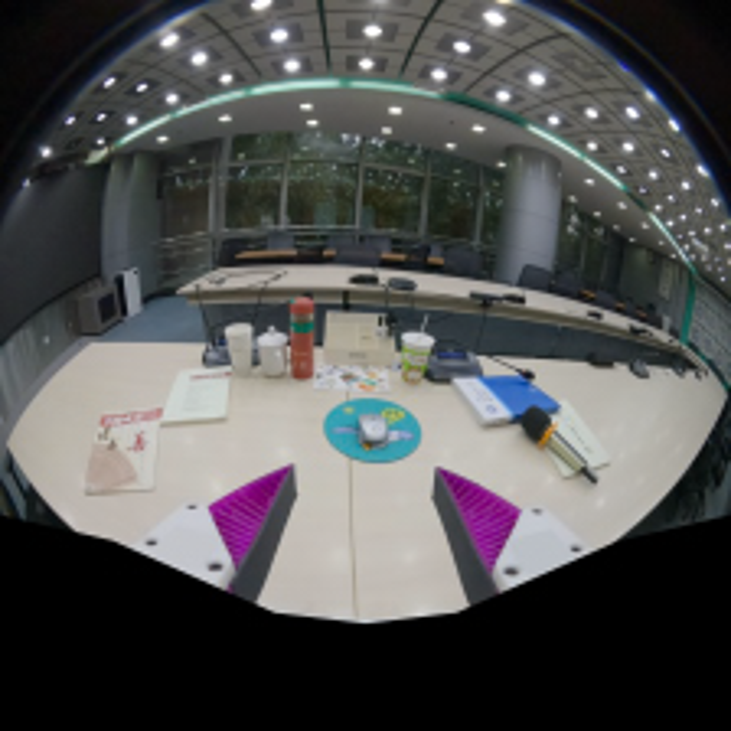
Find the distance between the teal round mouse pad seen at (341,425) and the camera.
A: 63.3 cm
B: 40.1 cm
A
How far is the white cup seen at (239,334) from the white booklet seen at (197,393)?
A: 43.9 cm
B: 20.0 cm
B
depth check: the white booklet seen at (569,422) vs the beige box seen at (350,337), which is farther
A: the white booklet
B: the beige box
B
